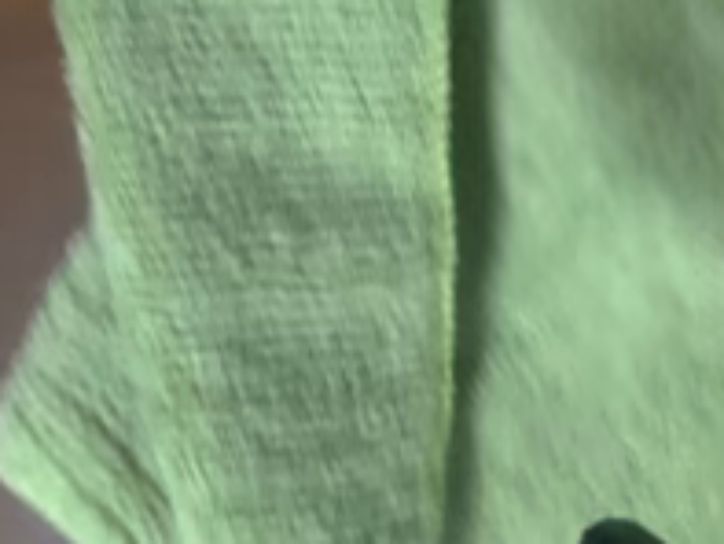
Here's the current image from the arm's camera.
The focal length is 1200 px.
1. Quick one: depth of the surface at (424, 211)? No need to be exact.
around 7 inches
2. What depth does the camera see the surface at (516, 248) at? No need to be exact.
around 7 inches
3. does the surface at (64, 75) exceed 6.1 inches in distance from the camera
yes
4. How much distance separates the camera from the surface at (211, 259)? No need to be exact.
around 7 inches
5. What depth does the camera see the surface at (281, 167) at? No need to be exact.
around 7 inches
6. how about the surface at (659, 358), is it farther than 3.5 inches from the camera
yes
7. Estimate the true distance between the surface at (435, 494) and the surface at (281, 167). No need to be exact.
around 2 inches
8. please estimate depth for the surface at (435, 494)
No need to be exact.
around 7 inches
